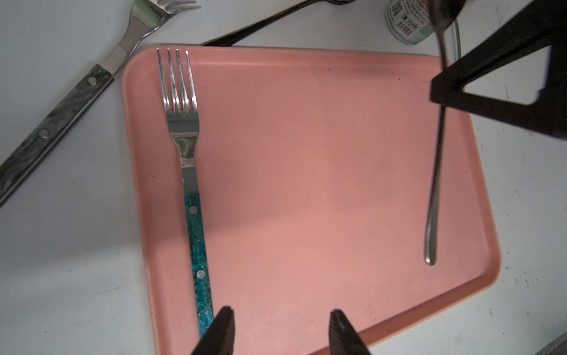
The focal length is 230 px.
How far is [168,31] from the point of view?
0.21 metres

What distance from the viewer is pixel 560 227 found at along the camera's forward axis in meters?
0.36

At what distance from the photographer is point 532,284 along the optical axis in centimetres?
31.9

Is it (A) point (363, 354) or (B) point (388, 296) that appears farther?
(B) point (388, 296)

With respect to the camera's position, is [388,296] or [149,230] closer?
[149,230]

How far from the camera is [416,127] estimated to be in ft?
0.93

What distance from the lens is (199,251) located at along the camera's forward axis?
18.2 cm

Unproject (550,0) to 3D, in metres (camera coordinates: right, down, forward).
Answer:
(0.101, -0.062, 0.090)

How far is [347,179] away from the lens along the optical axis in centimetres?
24.1

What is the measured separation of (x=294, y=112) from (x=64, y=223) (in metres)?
0.20

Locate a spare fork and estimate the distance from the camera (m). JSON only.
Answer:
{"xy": [44, 132], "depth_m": 0.159}

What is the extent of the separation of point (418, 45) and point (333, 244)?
26.6cm

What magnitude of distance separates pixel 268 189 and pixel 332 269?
94 millimetres

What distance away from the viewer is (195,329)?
6.96 inches

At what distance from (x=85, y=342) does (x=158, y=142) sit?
140mm

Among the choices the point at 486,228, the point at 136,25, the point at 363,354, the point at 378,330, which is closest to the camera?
the point at 363,354

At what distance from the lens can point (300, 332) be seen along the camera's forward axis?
0.20m

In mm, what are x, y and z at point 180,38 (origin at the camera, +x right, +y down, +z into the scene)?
(-89, -113, 208)
